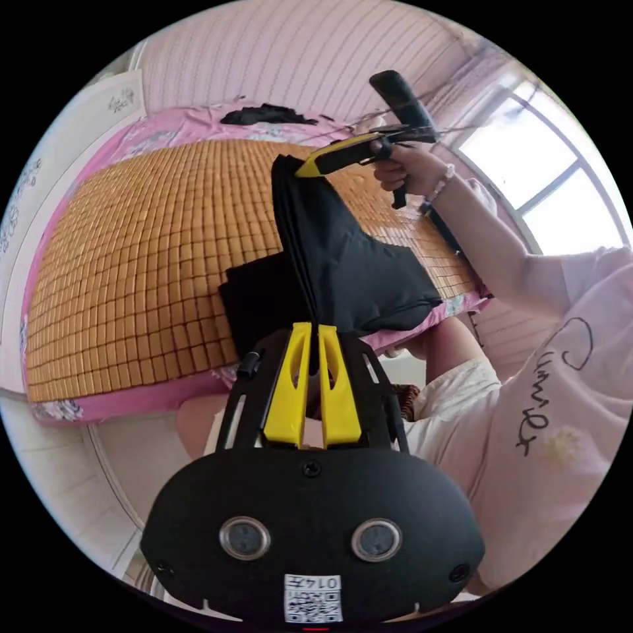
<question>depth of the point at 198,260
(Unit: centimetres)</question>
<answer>34.6 centimetres from the camera.</answer>
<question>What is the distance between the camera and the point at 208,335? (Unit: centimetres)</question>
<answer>It's about 31.0 centimetres away.</answer>
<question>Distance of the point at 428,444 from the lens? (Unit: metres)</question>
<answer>About 0.265 metres from the camera.</answer>
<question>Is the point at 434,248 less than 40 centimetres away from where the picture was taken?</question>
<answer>No.</answer>
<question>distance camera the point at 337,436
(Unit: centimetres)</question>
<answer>I'd say 6.0 centimetres.</answer>
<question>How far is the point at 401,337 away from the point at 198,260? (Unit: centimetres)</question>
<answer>They're about 58.1 centimetres apart.</answer>
